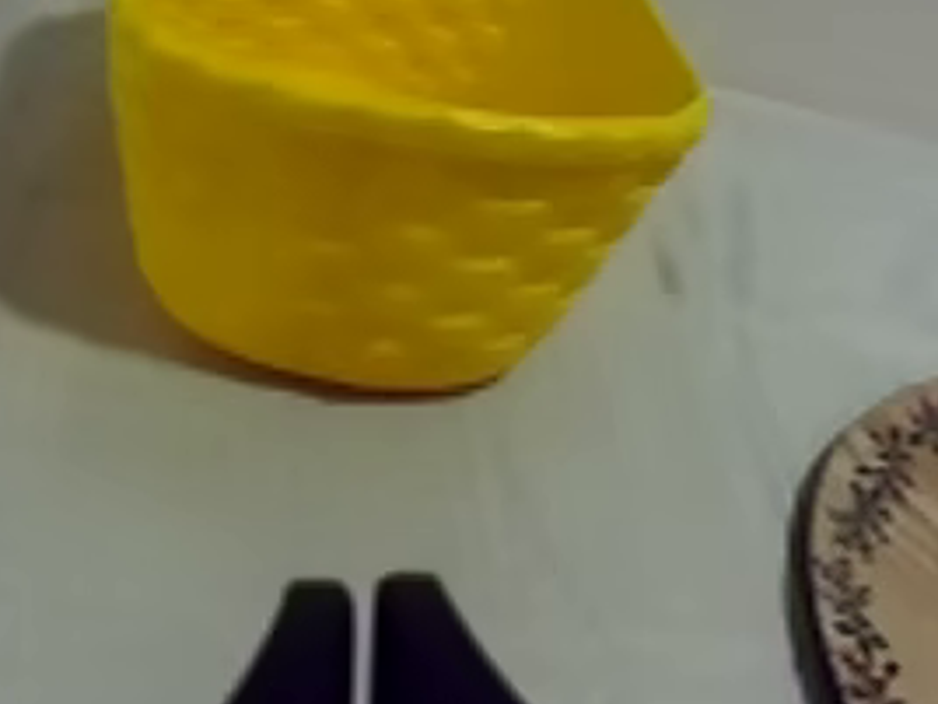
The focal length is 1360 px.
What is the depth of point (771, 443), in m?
0.47
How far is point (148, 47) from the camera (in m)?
0.37
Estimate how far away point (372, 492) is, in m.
0.41
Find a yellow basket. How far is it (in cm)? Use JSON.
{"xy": [463, 204], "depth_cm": 38.7}
